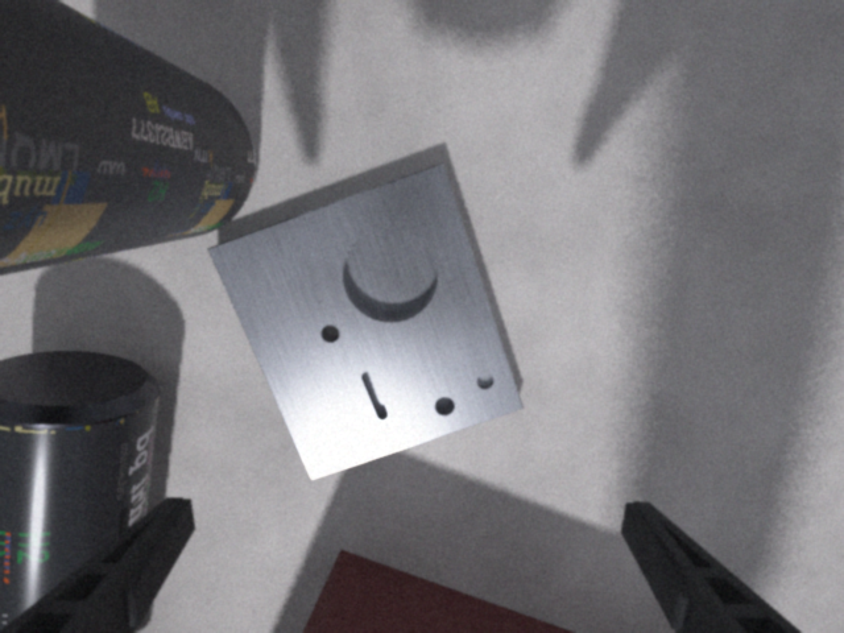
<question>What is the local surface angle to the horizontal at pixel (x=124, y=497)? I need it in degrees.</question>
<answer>71</answer>
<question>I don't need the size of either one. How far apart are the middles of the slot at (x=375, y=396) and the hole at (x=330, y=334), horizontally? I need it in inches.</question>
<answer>1.1</answer>
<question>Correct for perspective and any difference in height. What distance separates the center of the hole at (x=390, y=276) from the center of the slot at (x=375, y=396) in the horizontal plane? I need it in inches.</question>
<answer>1.8</answer>
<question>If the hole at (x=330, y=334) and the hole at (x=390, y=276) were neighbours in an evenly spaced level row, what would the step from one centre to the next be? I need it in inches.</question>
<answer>1.2</answer>
